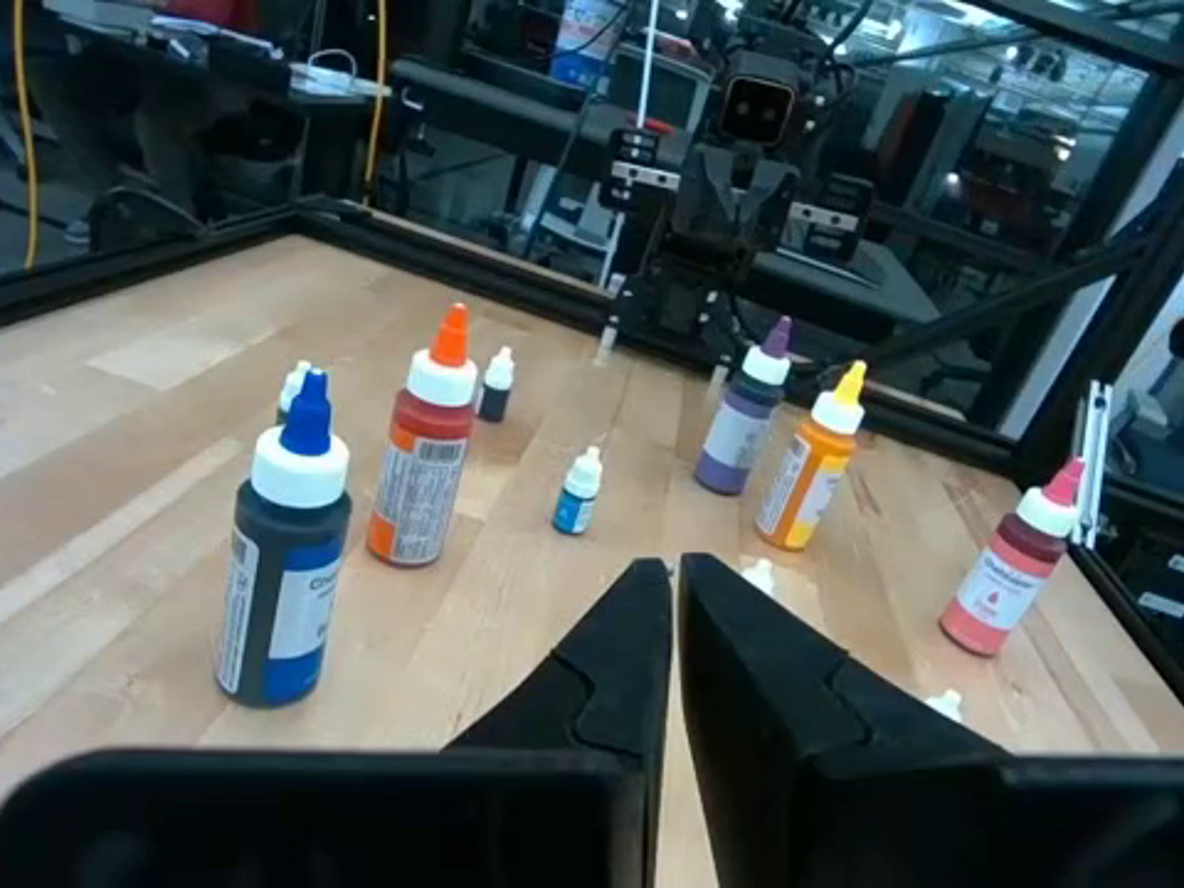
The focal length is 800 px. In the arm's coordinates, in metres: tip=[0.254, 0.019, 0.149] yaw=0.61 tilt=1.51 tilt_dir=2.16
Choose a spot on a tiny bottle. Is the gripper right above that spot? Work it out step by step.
Tiny bottle: pixel (583, 482)
Going straight down, the gripper lands: below the picture
Gap right in the picture ≈ 0.017 m
Gap up in the picture ≈ 0.283 m
Picture right, in the arm's axes = (cos(yaw), sin(yaw)) = (cos(0.61), sin(0.61)) = (0.820, 0.573)
Picture up, in the arm's axes = (-sin(yaw), cos(yaw)) = (-0.573, 0.820)
Move = gap right × picture right + gap up × picture up = 0.017 × (0.820, 0.573) + 0.283 × (-0.573, 0.820) = (-0.148, 0.242) m
Goal = tip + move = (0.254, 0.019) + (-0.148, 0.242) = (0.106, 0.261) m
Distance to move = √((-0.148)² + 0.242²) = 0.284 m
Lined up (within 0.02 m)? 0.284 ≥ 0.02, so no
